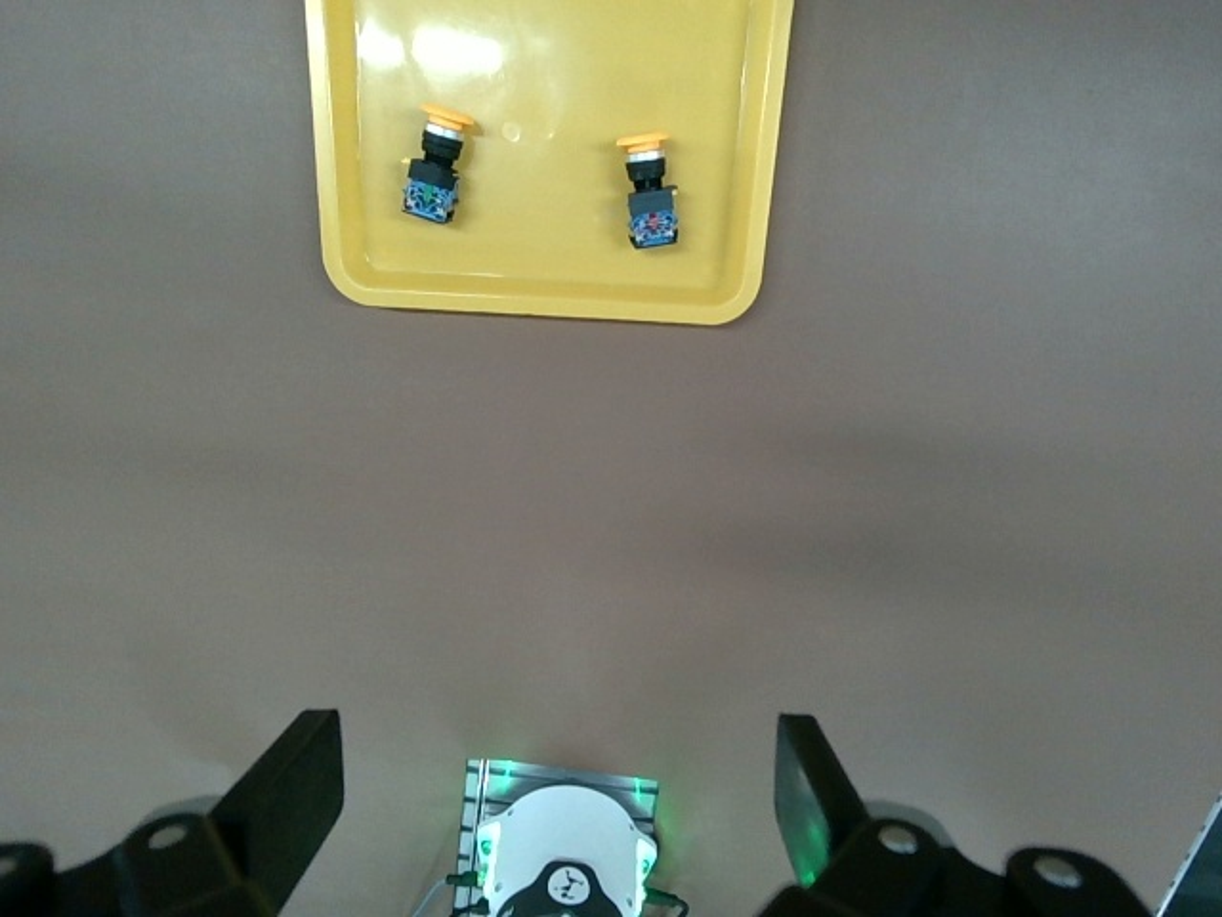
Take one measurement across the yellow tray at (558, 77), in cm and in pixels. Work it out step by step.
Physical span: about 33.3 cm
Edges: (317, 162), (774, 162)
Apparent span = 774 - 317 = 457 px
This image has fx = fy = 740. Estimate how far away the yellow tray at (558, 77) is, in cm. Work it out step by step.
Depth = focal length * physical span / apparent span = 740 * 33.3 / 457 = 53.9 cm
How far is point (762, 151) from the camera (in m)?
0.532
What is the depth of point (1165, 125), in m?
0.547
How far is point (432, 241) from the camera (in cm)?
57.9
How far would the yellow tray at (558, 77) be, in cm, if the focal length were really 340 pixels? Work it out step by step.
Depth = focal length * physical span / apparent span = 340 * 33.3 / 457 = 24.8 cm
